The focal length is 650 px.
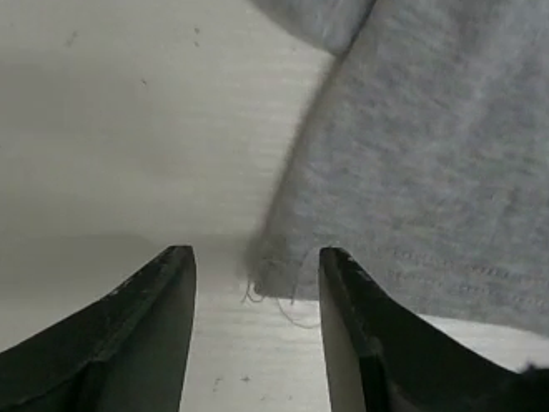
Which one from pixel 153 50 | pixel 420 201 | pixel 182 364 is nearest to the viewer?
pixel 182 364

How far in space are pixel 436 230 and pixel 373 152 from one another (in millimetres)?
31

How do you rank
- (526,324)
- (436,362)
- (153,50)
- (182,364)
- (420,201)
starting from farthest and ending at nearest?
(526,324)
(420,201)
(153,50)
(182,364)
(436,362)

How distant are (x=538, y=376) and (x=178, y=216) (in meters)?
0.144

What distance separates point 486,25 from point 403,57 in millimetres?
24

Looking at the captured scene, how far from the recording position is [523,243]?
194 mm

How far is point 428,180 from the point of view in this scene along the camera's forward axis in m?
0.182

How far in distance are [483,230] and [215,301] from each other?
80 mm

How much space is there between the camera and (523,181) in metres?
0.188

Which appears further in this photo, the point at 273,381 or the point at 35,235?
the point at 273,381

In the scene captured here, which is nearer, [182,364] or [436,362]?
[436,362]

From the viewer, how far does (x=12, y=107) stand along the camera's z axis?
157 millimetres

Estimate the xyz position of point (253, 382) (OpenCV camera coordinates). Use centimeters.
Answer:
(-0.6, 5.2, 19.1)

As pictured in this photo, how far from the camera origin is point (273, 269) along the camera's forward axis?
0.595 ft

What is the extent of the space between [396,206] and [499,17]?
0.190 feet

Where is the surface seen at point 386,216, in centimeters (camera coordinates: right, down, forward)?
(3.2, 0.3, 18.3)

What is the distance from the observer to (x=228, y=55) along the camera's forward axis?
0.163m

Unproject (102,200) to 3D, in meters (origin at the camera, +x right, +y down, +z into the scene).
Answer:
(-0.044, -0.002, 0.167)

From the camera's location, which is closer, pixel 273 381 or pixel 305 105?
pixel 305 105

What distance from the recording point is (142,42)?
158mm

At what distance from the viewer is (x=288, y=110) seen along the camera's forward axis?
6.66 inches

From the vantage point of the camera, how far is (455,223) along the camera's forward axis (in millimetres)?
188
